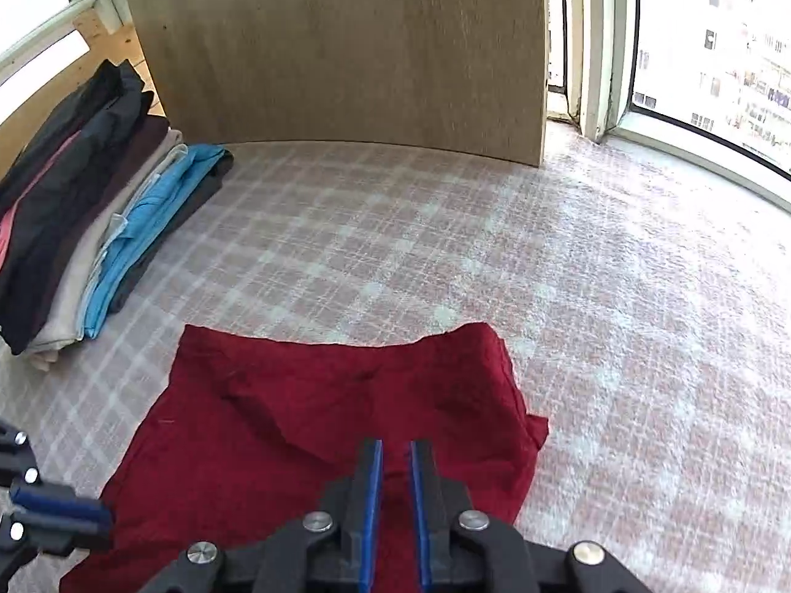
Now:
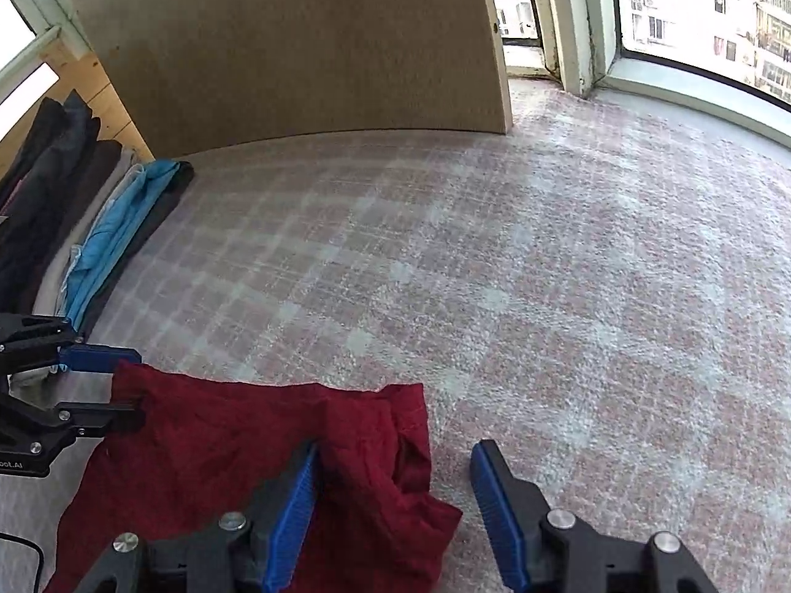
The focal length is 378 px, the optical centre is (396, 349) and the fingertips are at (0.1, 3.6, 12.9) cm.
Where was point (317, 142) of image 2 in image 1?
[372, 150]
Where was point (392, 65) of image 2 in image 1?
[454, 93]
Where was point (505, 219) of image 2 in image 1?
[547, 235]
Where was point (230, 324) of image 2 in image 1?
[313, 296]
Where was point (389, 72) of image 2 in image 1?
[451, 99]
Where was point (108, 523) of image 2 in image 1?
[171, 477]
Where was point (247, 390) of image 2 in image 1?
[342, 351]
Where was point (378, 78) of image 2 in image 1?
[440, 102]
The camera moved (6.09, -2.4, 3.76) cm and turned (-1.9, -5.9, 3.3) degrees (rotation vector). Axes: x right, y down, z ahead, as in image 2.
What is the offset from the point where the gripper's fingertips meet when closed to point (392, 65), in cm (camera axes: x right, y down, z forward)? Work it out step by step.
Same point in image 1: (454, 93)
Lens distortion: too large to triangulate
Estimated depth ≈ 19.3 cm
Right of the camera ≈ -0.3 cm
Down from the camera ≈ -18.4 cm
Offset = (right, down, depth) - fingertips = (-0.3, -18.4, 19.3) - (0.1, 3.6, 12.9) = (-0.4, -22.0, 6.4) cm
Is that point where the fingertips would close? no
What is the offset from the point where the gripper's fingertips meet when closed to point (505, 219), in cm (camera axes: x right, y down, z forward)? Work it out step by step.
Same point in image 1: (547, 235)
Lens distortion: too large to triangulate
Estimated depth ≈ 16.7 cm
Right of the camera ≈ 5.2 cm
Down from the camera ≈ -6.2 cm
Offset = (right, down, depth) - fingertips = (5.2, -6.2, 16.7) - (0.1, 3.6, 12.9) = (5.1, -9.8, 3.8) cm
Is that point where the fingertips would close? no
